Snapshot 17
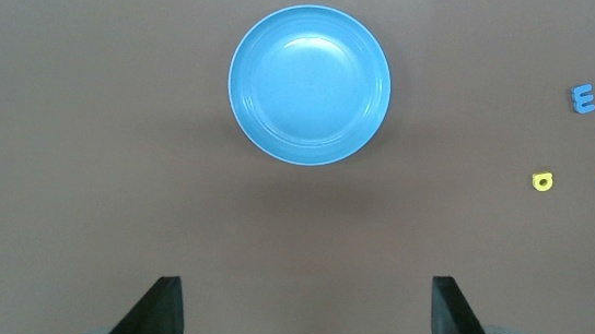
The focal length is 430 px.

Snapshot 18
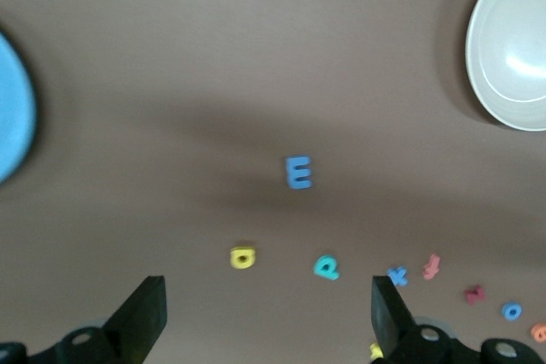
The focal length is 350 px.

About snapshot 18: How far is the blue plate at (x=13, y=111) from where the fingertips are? The gap is 31cm.
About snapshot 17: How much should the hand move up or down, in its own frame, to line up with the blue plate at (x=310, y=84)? Jog 8cm up.
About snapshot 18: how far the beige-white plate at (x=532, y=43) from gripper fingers Around 40cm to the beige-white plate at (x=532, y=43).
